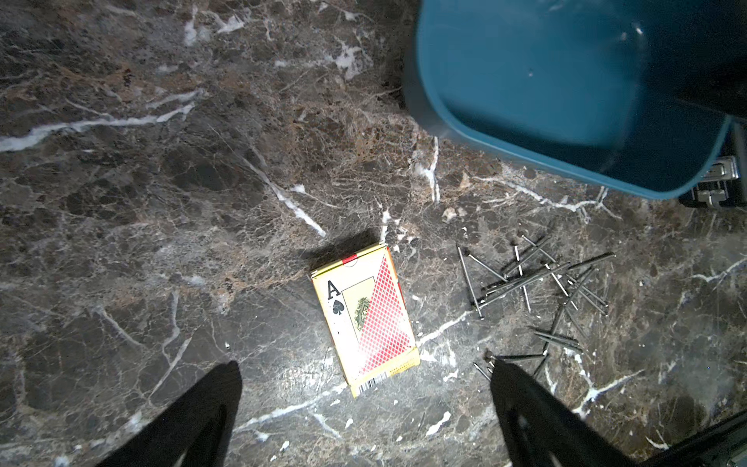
[request] Is the box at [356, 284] at a distance of less than 5.7cm from the tips of the gripper fingers? Reply YES or NO.
[reply] NO
